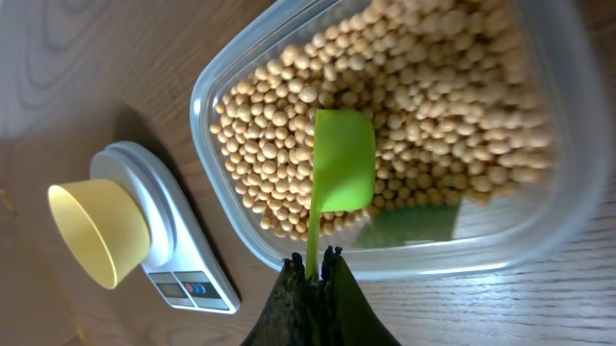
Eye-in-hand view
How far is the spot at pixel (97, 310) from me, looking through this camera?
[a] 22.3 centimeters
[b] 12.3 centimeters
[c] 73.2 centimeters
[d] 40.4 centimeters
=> [c] 73.2 centimeters
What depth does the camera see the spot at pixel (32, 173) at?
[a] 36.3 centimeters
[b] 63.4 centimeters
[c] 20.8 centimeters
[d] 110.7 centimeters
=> [b] 63.4 centimeters
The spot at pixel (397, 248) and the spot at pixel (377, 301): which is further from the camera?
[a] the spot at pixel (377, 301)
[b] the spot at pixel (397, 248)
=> [a] the spot at pixel (377, 301)
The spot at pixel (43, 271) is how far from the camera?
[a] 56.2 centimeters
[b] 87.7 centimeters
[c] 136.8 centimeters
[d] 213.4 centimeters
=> [b] 87.7 centimeters
